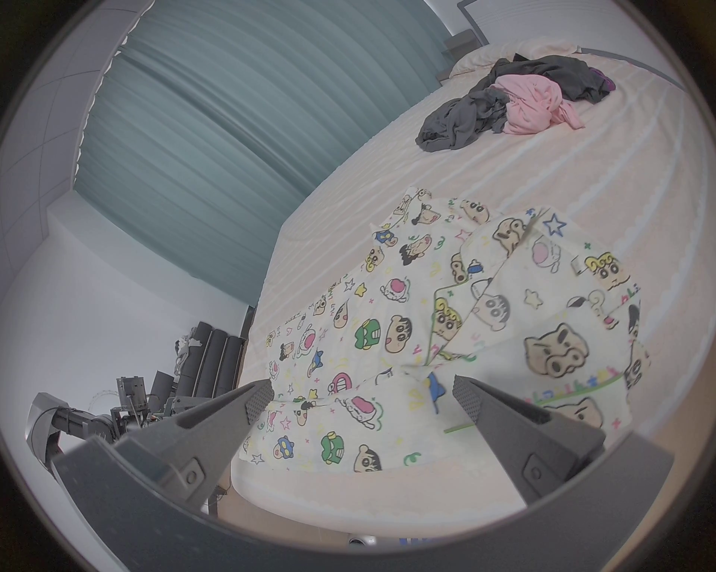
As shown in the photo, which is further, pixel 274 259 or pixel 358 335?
pixel 274 259

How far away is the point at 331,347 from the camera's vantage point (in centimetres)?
31.4

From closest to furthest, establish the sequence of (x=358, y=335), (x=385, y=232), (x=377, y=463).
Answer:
(x=377, y=463), (x=358, y=335), (x=385, y=232)

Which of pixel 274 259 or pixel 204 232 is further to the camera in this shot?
pixel 204 232

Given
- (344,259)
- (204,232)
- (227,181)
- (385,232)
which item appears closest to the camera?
(385,232)

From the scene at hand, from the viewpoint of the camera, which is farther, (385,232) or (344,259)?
(344,259)

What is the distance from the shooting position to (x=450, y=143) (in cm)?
36.6

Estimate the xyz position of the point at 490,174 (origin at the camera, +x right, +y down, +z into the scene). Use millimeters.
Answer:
(233, -196, 265)

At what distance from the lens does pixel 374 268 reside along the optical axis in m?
0.343

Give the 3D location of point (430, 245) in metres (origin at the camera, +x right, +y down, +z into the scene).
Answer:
(0.110, -0.062, 0.276)

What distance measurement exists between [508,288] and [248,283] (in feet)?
7.861

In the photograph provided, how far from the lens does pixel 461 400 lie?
8.3cm

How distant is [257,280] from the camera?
2.080m

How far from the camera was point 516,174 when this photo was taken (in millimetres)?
226

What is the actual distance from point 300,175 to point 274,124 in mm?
435

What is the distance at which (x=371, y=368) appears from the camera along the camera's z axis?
9.76 inches

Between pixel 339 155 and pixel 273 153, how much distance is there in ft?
1.655

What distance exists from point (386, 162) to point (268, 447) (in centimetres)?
84.3

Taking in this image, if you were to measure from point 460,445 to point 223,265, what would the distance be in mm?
2336

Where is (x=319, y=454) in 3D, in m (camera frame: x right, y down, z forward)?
(-0.054, 0.235, 0.215)

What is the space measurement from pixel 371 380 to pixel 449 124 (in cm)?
51.4

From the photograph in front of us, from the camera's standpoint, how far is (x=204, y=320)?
171.3cm

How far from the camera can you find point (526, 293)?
157mm
